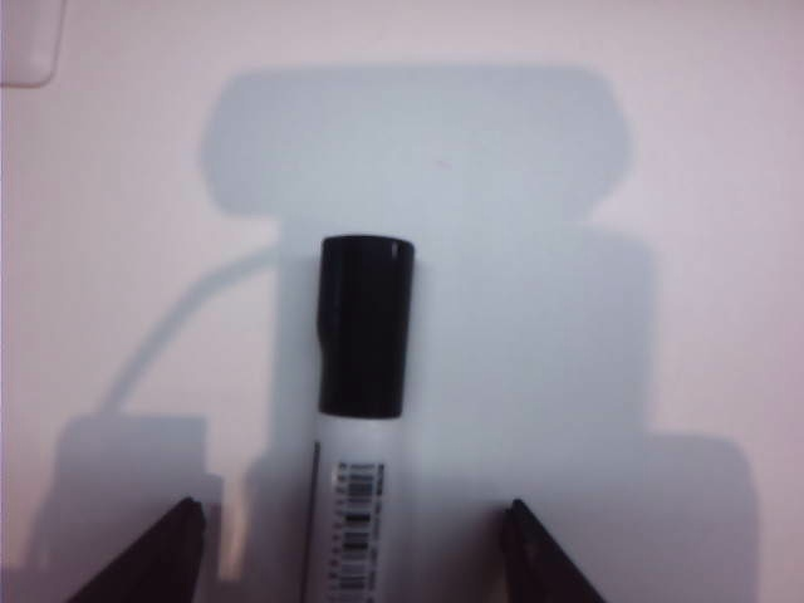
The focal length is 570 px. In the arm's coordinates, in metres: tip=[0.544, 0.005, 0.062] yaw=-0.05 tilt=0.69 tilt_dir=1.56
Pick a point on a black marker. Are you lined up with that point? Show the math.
Black marker: pixel (362, 416)
Spot straight below the gripper: (356, 521)
Offset right in the image ≈ 0.001 m
Offset up in the image ≈ 0.017 m
Image right, in the arm's axes = (cos(yaw), sin(yaw)) = (cos(-0.05), sin(-0.05)) = (0.999, -0.050)
Image up, in the arm's axes = (-sin(yaw), cos(yaw)) = (0.050, 0.999)
Move = offset right × image right + offset up × image up = 0.001 × (0.999, -0.050) + 0.017 × (0.050, 0.999) = (0.002, 0.017) m
Target = tip + move = (0.544, 0.005) + (0.002, 0.017) = (0.546, 0.022) m
Distance to move = √(0.002² + 0.017²) = 0.017 m
Lined up (within 0.02 m)? 0.017 < 0.02, so yes
